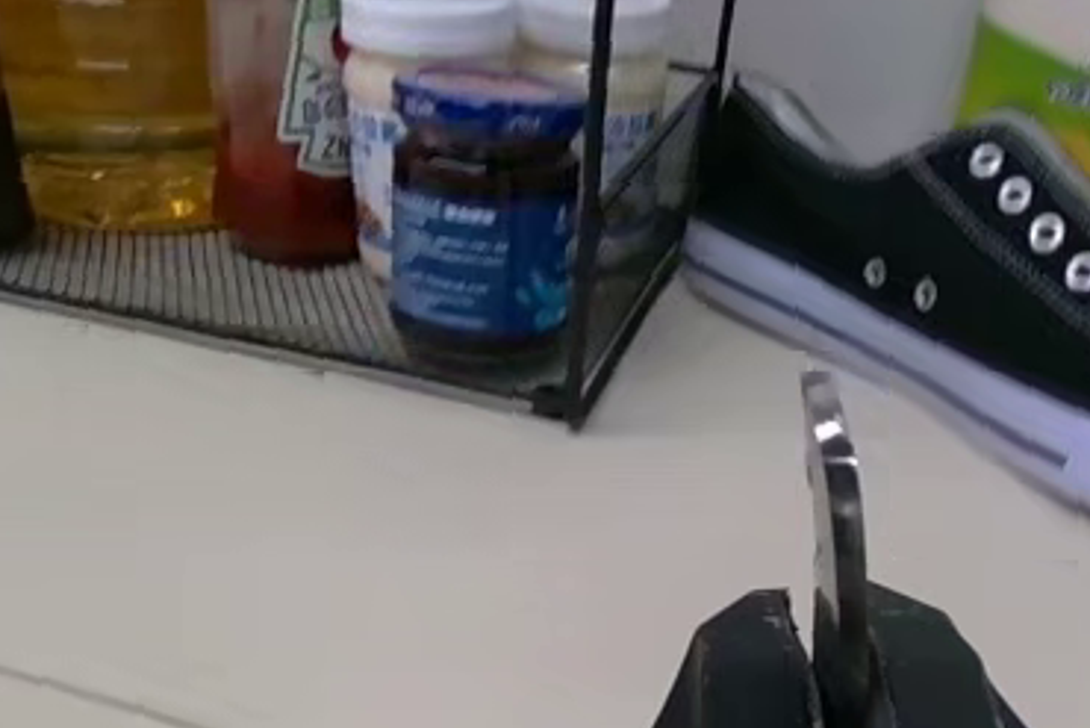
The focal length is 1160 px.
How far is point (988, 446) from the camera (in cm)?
37.0
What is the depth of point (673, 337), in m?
0.416
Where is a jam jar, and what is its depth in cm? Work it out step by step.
Location: (481, 160)
Edges: (481, 359), (489, 70)
Size in the image = √((489 - 481)² + (359 - 70)²) = 289 px
True size ≈ 8.7 cm
Depth = focal length × true size / size in the image = 1160 × 8.7 / 289 = 34.9 cm
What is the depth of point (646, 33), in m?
0.398
